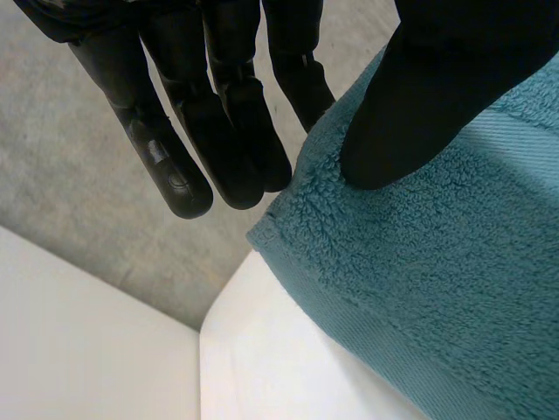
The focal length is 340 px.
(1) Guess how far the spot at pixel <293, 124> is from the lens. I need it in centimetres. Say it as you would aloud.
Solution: fifty-three centimetres
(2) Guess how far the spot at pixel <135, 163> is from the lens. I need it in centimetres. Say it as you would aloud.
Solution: forty-nine centimetres
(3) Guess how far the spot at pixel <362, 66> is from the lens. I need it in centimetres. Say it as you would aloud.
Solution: fifty-four centimetres
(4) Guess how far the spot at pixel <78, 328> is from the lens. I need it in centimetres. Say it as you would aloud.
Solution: thirty-nine centimetres
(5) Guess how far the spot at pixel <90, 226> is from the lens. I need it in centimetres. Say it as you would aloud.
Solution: forty-nine centimetres
